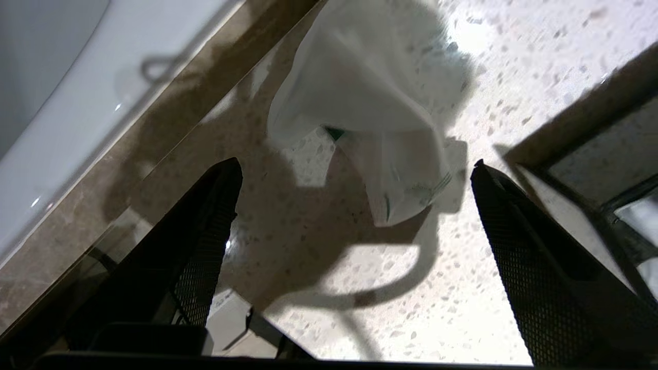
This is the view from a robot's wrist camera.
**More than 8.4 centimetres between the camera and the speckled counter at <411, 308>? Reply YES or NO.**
YES

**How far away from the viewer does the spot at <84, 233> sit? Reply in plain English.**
Along the camera's viewing axis, the spot at <84, 233> is 44.3 centimetres out.

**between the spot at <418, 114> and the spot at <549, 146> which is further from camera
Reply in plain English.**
Of the spot at <418, 114> and the spot at <549, 146>, the one with the larger depth is the spot at <549, 146>.

